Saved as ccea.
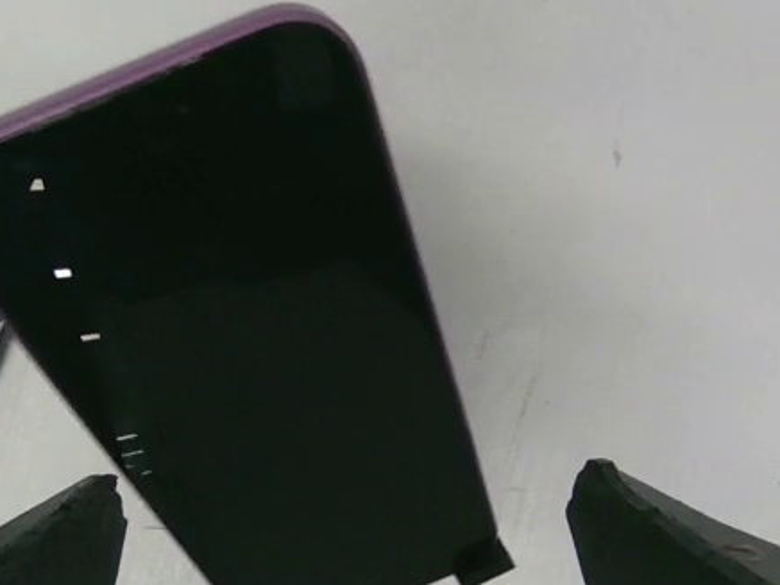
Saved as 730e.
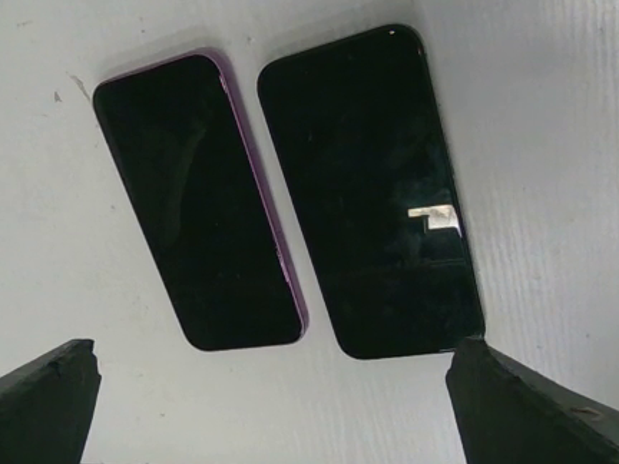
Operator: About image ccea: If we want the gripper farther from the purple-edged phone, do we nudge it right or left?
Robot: right
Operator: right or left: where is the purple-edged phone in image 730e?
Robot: left
